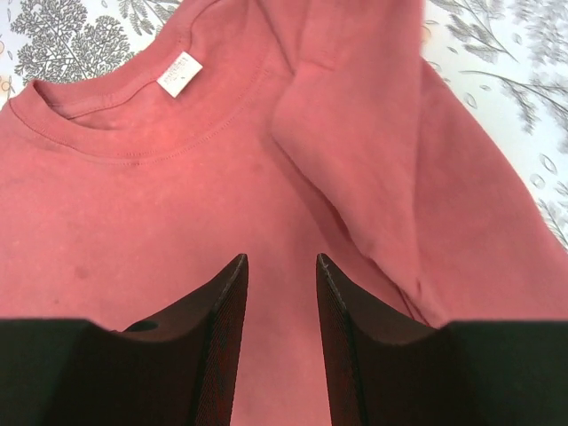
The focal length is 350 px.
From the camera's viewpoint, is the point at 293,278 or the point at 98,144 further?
the point at 98,144

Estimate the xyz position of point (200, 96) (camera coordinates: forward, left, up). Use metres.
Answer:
(0.225, 0.054, 0.078)

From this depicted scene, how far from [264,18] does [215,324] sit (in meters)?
0.21

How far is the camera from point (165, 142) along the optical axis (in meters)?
0.23

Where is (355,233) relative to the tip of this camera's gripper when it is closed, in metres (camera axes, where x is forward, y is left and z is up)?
(0.043, -0.040, 0.010)

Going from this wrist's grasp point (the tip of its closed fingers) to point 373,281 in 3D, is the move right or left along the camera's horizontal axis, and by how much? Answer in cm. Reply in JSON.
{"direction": "right", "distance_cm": 5.3}

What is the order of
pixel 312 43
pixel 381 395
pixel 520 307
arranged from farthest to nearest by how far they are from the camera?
pixel 312 43
pixel 520 307
pixel 381 395

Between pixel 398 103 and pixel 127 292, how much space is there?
0.20 meters

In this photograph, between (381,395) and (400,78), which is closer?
(381,395)

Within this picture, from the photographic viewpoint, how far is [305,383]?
0.673ft

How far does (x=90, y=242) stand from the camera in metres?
0.23

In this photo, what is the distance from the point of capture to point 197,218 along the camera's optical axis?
219mm

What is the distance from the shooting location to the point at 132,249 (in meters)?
0.23

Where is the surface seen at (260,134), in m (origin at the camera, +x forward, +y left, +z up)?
(0.218, 0.015, 0.051)

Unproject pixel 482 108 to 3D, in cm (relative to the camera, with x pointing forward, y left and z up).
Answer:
(20.1, -11.5, 6.3)

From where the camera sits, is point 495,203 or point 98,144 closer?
point 495,203

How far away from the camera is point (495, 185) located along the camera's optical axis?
7.72 inches

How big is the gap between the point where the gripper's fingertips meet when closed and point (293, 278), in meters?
0.06

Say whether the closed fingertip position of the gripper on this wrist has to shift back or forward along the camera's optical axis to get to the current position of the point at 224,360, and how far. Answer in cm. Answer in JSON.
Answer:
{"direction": "back", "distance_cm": 5.8}

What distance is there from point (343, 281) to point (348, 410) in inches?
1.60

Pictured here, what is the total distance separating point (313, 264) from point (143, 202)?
0.12m

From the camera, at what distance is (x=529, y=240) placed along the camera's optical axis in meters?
0.19

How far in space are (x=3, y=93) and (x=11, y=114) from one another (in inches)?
1.15

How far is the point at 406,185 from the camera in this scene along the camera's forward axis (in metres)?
0.19

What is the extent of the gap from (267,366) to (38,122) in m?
0.22

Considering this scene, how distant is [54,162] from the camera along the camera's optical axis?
238 millimetres

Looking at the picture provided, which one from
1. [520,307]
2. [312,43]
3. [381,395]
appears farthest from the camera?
[312,43]
